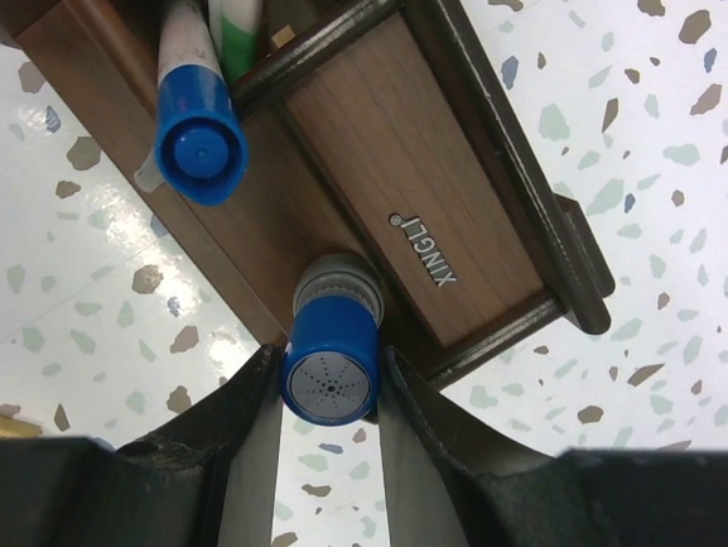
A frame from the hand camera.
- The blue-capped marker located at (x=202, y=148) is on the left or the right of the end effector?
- Left.
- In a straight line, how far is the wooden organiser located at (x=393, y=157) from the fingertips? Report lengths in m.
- 0.059 metres.
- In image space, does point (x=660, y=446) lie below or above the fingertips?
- Below.
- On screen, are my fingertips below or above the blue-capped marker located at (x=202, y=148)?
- Below.
